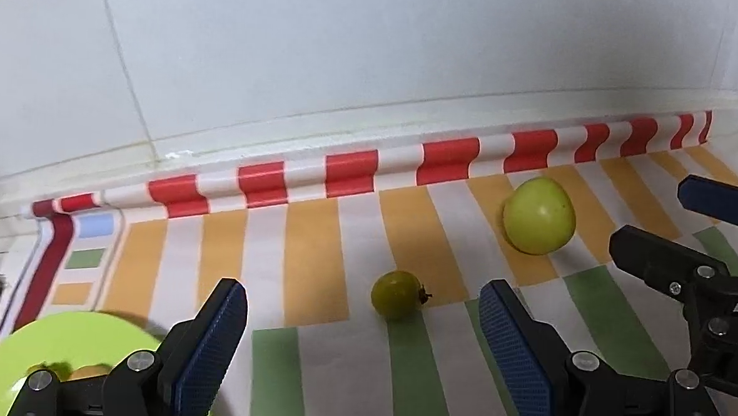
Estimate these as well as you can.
Prompt: Hey, how wide's the small green fruit at (396,294)? Report lengths in inches. Return JSON.
Response: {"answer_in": 1.1}

Prompt: The small green fruit at (396,294) is how far from the camera? Report lengths in inches. Return JSON.
Response: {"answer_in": 7.9}

